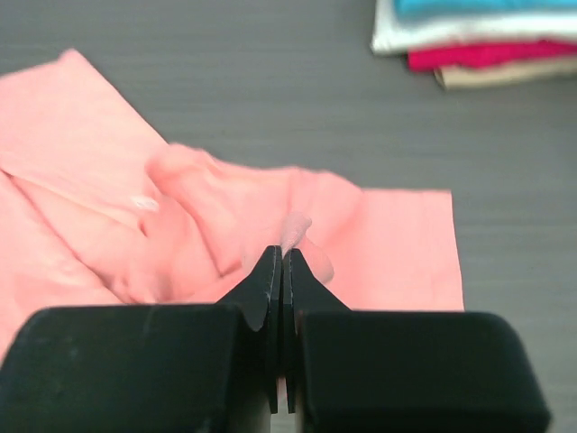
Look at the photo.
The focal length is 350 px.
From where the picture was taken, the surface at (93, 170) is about 345mm away.
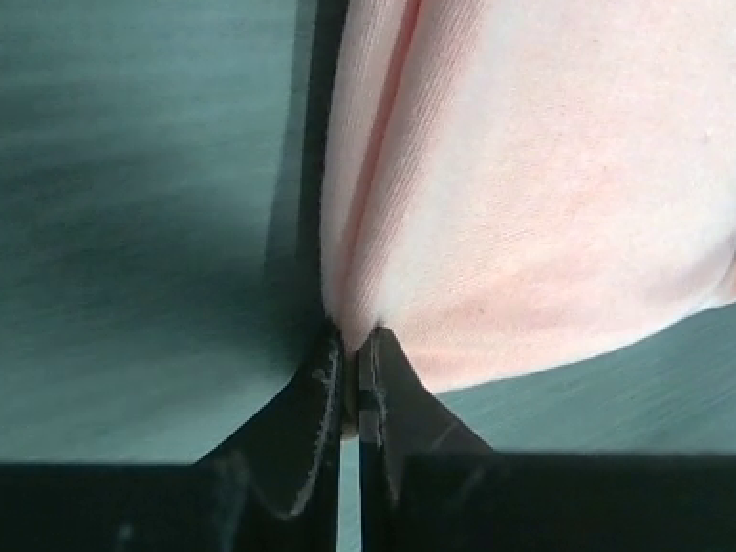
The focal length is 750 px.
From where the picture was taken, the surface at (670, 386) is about 277mm away.
